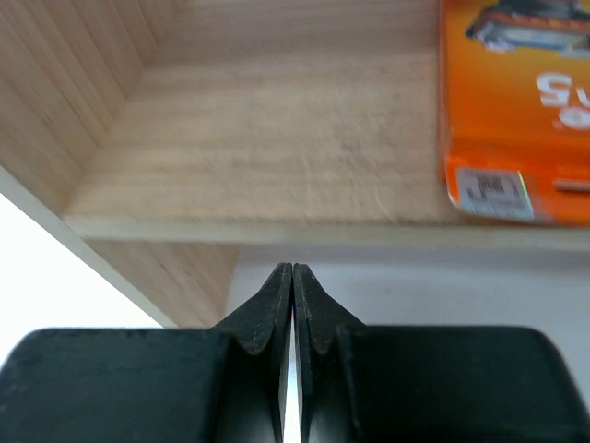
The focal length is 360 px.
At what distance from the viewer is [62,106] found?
0.483ft

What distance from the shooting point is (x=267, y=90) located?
0.183 meters

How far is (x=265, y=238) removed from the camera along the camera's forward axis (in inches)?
5.58

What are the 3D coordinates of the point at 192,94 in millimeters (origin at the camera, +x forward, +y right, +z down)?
(190, -53, -66)

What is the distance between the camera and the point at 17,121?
0.129 meters

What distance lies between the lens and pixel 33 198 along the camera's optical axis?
0.139 m

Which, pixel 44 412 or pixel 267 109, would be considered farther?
pixel 267 109

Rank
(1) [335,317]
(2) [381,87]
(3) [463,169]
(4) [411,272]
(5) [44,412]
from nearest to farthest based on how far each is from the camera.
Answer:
(5) [44,412], (1) [335,317], (3) [463,169], (2) [381,87], (4) [411,272]

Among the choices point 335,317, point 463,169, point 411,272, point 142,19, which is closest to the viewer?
point 335,317

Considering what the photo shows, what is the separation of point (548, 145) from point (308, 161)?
82 mm

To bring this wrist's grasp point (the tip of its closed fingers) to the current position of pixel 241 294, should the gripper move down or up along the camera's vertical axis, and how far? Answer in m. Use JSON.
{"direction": "down", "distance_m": 0.054}

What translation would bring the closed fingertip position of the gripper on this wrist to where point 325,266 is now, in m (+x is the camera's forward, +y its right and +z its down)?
(0.210, 0.035, 0.027)

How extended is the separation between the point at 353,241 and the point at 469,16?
4.52 inches

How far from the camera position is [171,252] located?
24.3 cm

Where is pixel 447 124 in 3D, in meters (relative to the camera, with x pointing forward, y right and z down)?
(0.127, 0.054, -0.034)

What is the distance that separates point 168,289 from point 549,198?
0.214 meters

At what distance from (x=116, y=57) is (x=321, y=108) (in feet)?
0.347

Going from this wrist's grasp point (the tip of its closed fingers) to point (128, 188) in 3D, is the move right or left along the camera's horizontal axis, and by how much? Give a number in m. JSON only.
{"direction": "left", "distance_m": 0.067}

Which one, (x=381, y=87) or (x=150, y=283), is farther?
(x=150, y=283)

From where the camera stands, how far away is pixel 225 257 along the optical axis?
1.136ft

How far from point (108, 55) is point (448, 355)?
0.197 meters

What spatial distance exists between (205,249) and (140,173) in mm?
146

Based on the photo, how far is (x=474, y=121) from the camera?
0.391ft

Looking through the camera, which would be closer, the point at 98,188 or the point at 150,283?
the point at 98,188

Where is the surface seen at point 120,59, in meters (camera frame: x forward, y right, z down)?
(0.183, -0.088, -0.082)

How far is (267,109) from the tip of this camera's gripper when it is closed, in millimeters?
77

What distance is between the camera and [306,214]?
0.441 feet
